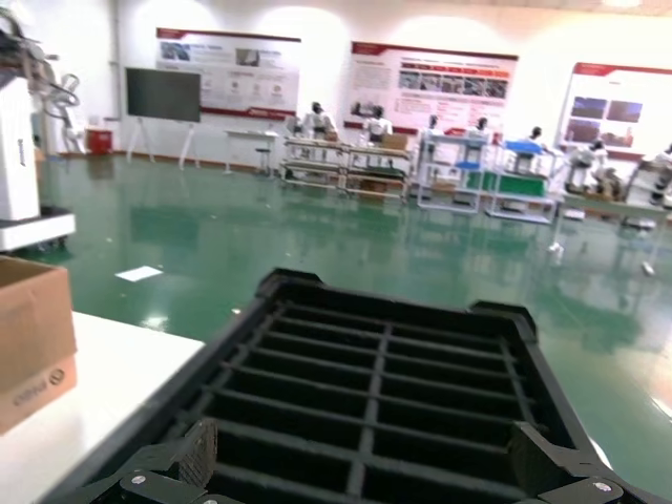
**Q: distance between the surface at (x=317, y=32) and the surface at (x=628, y=366)? Give it in metres. Tell me briefly.**
About 5.8 m, straight-line.

**Distance of the cardboard box at (x=32, y=335) from the lens? Give it in metres. Tell me briefly. If it isn't there, say "skip".**
Roughly 0.5 m from the viewpoint.

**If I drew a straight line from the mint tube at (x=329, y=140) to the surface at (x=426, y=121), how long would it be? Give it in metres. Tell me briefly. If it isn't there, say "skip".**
skip

